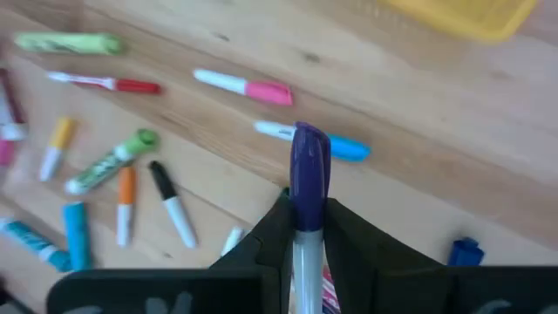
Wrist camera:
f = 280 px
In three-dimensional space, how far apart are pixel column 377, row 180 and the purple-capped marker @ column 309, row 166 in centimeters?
Roughly 12.7cm
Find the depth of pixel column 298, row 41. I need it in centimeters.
Roughly 20.8cm
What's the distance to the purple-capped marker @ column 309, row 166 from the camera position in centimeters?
Roughly 9.5cm
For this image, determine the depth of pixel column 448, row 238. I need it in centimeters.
Roughly 19.5cm
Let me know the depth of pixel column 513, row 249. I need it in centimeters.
Roughly 18.3cm
